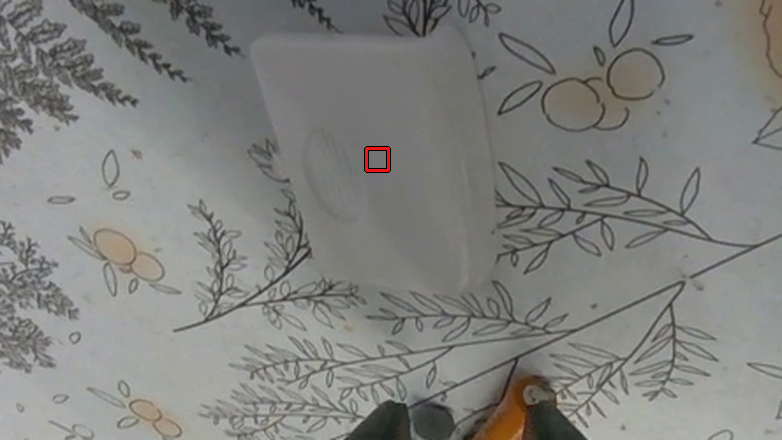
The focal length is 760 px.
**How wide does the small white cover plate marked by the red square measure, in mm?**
About 37 mm.

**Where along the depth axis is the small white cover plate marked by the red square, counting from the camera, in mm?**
About 126 mm.

